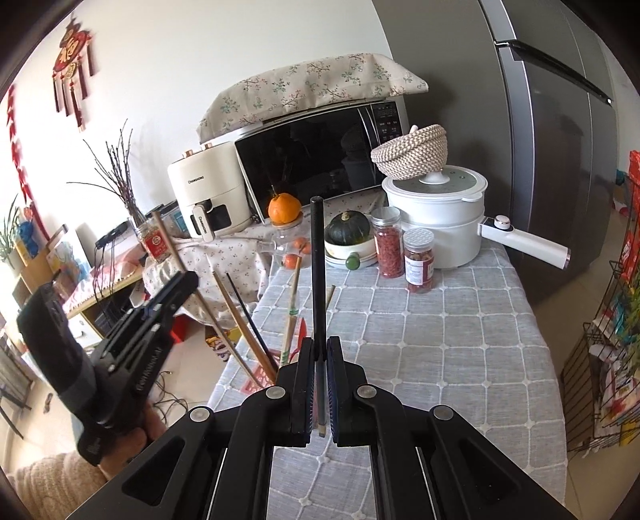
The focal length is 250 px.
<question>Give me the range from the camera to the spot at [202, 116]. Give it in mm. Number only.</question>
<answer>695</answer>
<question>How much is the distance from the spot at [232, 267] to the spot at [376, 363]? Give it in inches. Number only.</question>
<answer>21.1</answer>
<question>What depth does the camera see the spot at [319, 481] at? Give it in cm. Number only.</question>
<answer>24.8</answer>
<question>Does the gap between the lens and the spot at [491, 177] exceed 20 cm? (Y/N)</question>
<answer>Y</answer>
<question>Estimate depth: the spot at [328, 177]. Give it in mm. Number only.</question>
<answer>633</answer>
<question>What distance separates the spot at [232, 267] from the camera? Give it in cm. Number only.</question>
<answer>72.8</answer>
